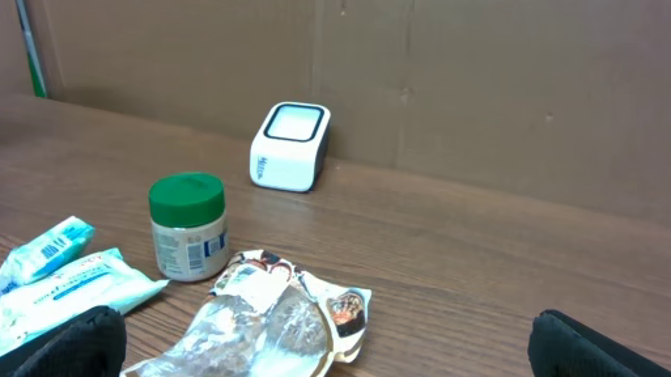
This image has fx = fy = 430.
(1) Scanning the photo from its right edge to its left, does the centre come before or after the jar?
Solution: before
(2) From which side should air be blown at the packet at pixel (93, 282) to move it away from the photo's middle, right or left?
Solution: right
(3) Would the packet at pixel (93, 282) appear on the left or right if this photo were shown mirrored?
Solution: right
